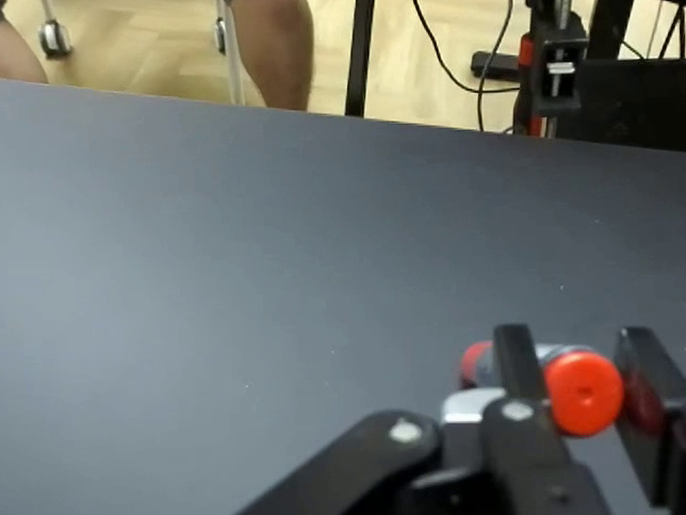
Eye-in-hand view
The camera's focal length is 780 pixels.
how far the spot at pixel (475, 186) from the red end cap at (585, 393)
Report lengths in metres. Approximately 0.222 metres
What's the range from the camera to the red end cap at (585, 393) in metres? Approximately 0.149 metres
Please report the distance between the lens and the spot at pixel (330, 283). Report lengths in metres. Approximately 0.318 metres
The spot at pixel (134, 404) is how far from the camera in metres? Approximately 0.278 metres
